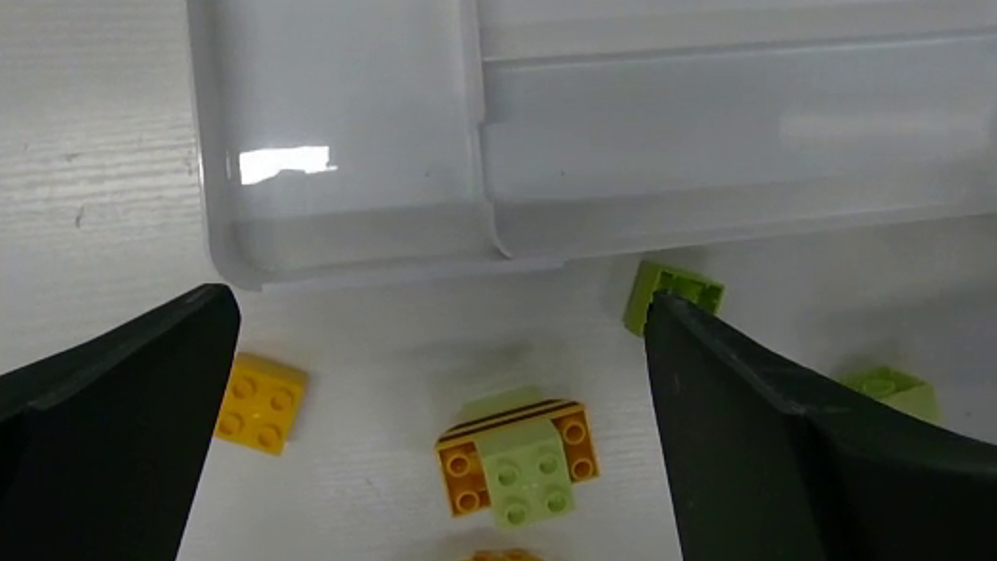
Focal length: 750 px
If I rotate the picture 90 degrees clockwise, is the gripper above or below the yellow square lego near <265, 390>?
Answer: Below
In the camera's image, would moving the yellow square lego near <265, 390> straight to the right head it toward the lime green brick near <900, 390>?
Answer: Yes
